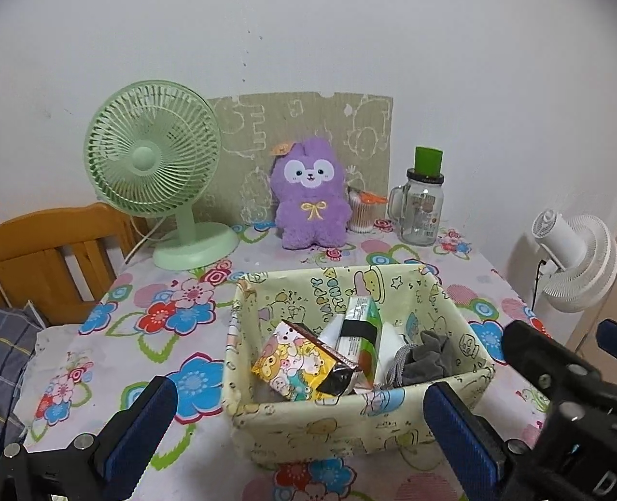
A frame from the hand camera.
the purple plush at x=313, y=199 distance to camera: 52.0 centimeters
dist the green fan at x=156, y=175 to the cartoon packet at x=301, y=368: 32.6 centimeters
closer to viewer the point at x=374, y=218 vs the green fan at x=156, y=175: The green fan at x=156, y=175
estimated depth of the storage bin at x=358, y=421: 17.1 centimeters
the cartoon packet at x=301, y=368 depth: 20.9 centimeters
